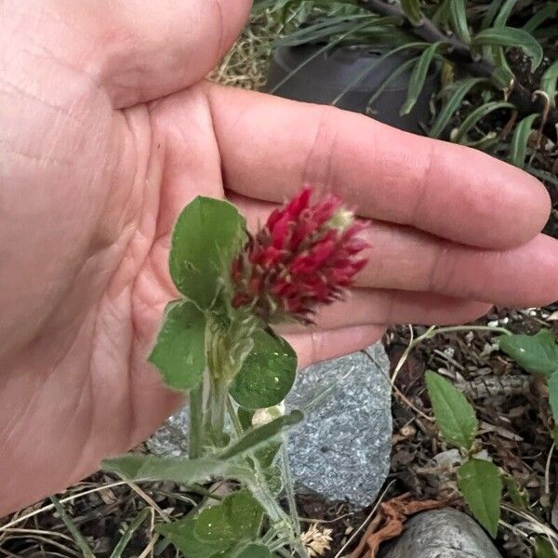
- Please identify which of the red flower head and the speckled stone located at (328, 429) is nearest the camera.
- That would be the red flower head.
- What's the 3D distance the speckled stone located at (328, 429) to the dry leaf located at (391, 523)?
- The distance is about 38 mm.
- Compute the depth of the green leaf located at (175, 469) in camera coordinates.
- Depth: 264 mm.
- Guess how far the dry leaf located at (391, 523) is from the lens.
- It's roughly 407 mm from the lens.
- Pixel (353, 334): less than 800 mm from camera?
- Yes
